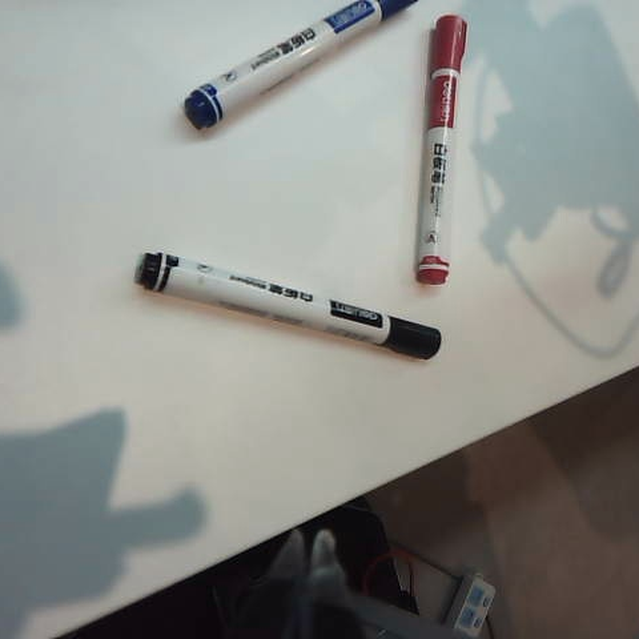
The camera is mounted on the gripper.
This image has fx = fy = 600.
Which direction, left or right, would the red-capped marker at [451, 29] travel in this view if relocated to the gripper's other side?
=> Left
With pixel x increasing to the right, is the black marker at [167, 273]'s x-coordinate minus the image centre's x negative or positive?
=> Negative
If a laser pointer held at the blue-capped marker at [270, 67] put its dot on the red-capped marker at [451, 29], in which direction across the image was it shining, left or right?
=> Right
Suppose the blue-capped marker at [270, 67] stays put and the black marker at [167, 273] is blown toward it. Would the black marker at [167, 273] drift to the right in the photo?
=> Yes
